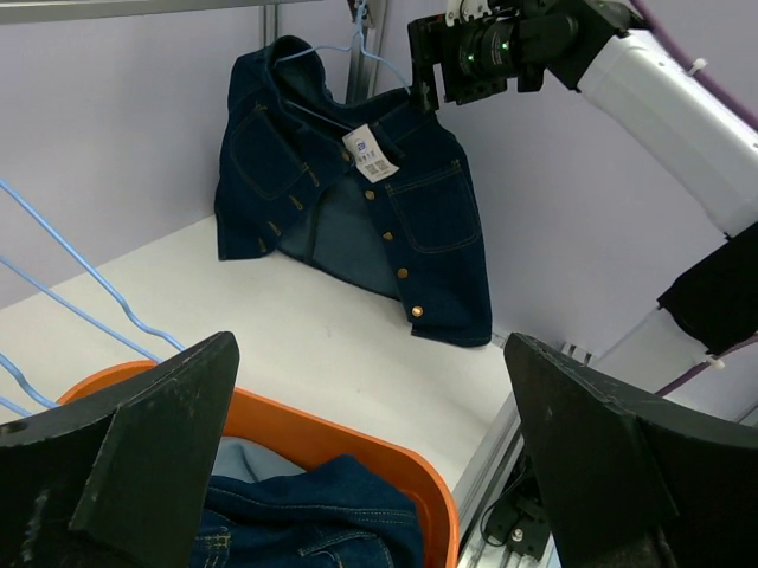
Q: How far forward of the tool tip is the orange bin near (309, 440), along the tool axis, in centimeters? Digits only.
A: 10.2
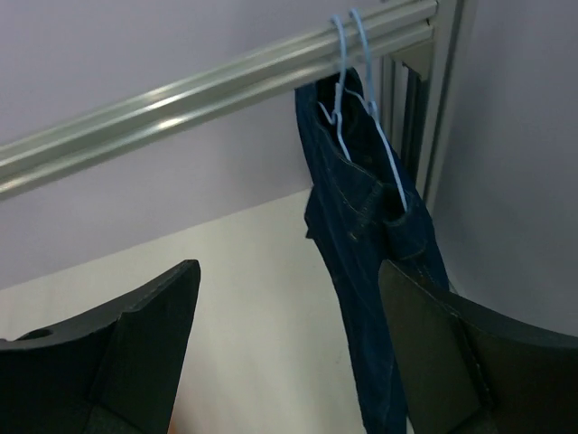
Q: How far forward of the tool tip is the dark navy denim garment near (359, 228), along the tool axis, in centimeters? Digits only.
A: 12.1
